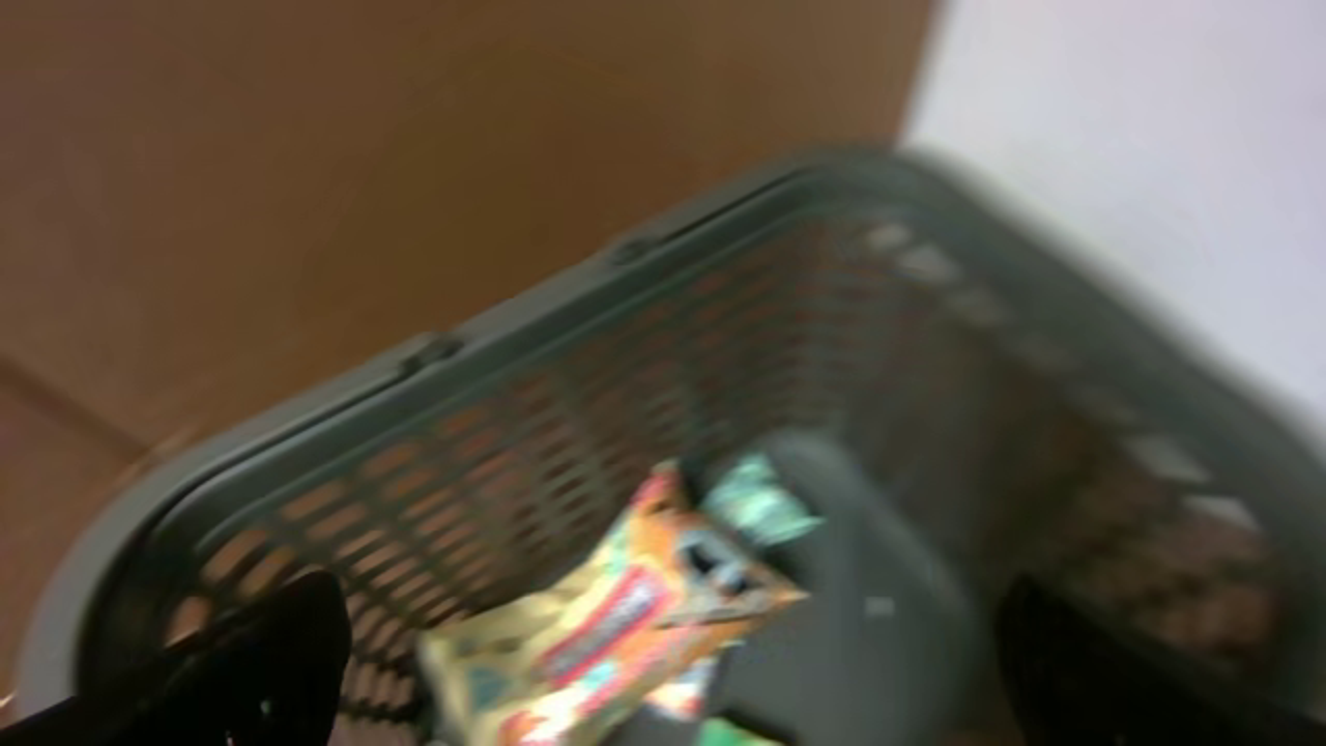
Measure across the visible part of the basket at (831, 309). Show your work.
True size ~ 45.5 cm
Edge pixels: (166, 465), (1273, 422)
Apparent size = sqrt((1273 - 166)**2 + (465 - 422)**2) = 1108 px
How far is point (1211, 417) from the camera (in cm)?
27.5
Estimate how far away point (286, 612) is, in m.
0.084
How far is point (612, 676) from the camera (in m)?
0.401
